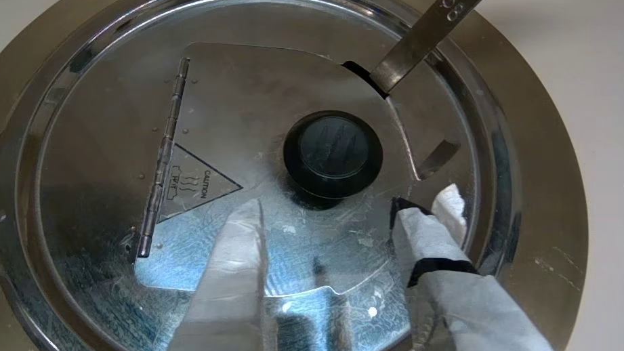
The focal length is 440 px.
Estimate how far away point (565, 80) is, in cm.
22.4
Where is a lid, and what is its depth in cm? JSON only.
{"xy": [96, 156], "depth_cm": 19.8}
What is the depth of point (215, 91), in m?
0.220
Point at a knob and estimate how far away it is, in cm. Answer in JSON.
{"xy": [333, 152], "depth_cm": 19.5}
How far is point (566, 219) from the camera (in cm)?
19.5
